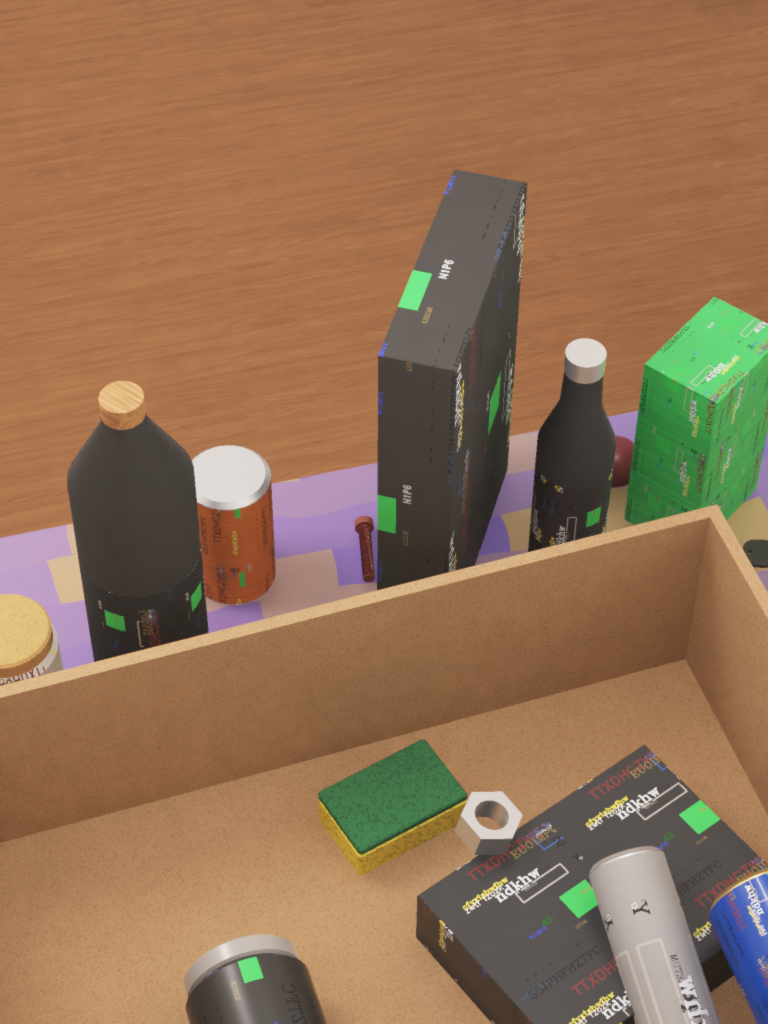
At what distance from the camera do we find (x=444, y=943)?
4.952ft

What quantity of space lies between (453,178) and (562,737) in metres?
0.424

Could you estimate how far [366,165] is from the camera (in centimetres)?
323.1

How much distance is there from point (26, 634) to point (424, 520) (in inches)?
11.79

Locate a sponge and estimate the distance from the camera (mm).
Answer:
(391, 806), 1583 mm

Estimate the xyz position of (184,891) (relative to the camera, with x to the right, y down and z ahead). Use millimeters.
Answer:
(-142, 270, 1575)

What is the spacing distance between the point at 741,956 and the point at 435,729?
1.097ft

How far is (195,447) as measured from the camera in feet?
9.378

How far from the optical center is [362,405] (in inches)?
114.56

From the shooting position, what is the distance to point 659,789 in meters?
1.567

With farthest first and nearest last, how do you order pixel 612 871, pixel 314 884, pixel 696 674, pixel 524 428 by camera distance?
pixel 524 428
pixel 696 674
pixel 314 884
pixel 612 871

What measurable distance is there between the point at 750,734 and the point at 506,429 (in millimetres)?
334

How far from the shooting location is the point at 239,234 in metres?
3.130

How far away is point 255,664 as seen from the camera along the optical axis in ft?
5.064

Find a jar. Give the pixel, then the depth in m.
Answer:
(252, 984), 1.431 m

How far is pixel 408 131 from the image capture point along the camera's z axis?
3283mm

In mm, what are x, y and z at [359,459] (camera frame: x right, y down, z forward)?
(-32, -68, 2846)

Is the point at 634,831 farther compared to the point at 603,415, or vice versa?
the point at 603,415

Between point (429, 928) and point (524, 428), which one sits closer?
point (429, 928)
